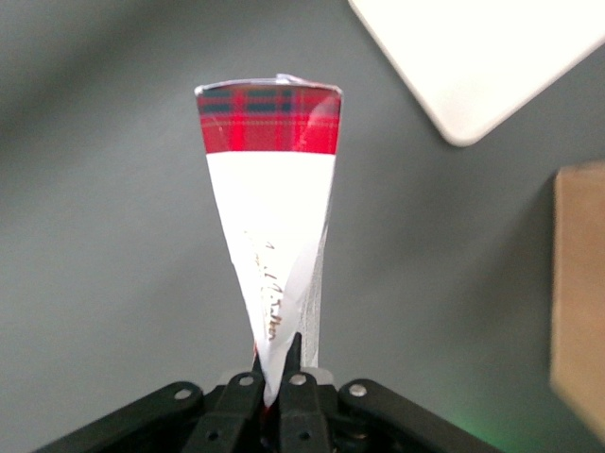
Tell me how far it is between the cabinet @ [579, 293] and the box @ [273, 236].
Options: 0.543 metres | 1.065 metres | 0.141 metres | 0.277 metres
0.543 metres
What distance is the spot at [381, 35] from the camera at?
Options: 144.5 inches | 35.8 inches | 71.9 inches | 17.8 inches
17.8 inches
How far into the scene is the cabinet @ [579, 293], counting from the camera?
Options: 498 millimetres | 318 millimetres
498 millimetres
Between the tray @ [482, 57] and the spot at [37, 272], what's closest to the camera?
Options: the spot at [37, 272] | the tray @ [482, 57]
the tray @ [482, 57]
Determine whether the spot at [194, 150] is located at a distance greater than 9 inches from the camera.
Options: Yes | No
Yes
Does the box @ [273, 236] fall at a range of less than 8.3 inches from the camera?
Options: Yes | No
Yes
